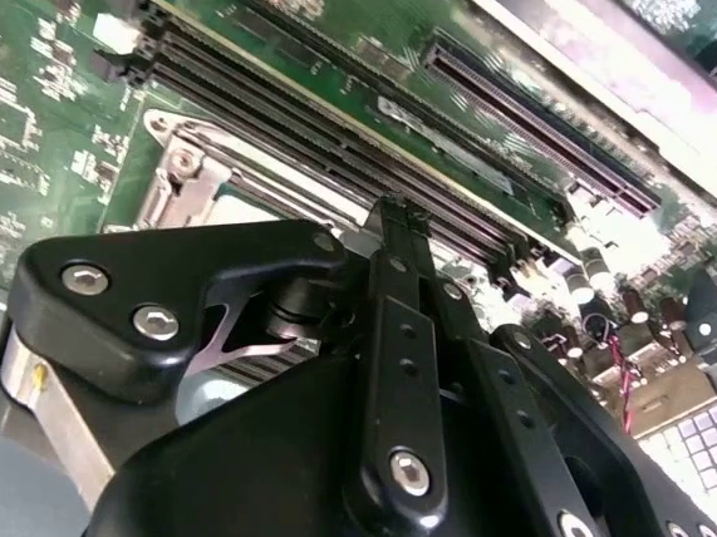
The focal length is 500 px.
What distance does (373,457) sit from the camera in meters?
0.06

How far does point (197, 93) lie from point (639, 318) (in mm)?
174

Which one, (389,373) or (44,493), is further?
(44,493)

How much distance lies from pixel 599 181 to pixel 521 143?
0.086ft

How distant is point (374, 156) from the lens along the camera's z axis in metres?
0.16

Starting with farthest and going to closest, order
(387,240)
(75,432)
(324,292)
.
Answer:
(387,240)
(324,292)
(75,432)

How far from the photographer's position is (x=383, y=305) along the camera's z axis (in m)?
0.10

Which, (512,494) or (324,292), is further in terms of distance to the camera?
(324,292)

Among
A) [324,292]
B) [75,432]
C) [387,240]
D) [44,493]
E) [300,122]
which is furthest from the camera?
[44,493]

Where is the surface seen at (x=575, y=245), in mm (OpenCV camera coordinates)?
(68, -7, 155)

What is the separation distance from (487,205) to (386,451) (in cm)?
8.7

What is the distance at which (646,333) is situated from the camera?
194 mm

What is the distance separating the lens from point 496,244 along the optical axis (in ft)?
0.58

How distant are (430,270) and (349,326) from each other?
0.03 meters

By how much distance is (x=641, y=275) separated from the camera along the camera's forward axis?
0.19 m

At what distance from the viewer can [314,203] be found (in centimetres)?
17.4

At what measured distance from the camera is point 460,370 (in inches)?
3.79

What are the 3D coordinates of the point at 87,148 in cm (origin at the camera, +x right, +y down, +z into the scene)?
(-9.3, -4.1, 16.9)

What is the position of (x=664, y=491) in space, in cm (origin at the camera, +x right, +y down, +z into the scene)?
(5.2, 3.8, 8.4)

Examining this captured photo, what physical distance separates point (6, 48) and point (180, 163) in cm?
6.0

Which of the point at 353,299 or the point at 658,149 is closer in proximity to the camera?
the point at 658,149

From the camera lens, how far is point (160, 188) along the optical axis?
0.17m

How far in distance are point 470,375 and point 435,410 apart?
19mm
